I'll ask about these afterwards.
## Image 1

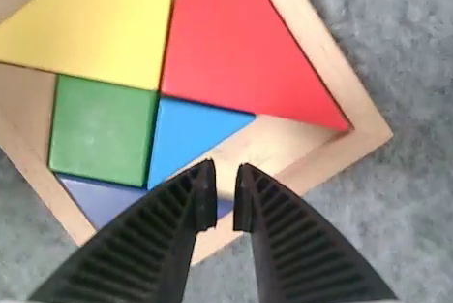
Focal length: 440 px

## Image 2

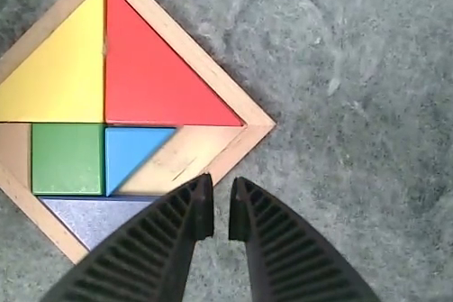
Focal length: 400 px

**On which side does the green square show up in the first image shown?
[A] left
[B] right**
[A] left

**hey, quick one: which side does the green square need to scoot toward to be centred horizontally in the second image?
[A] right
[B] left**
[A] right

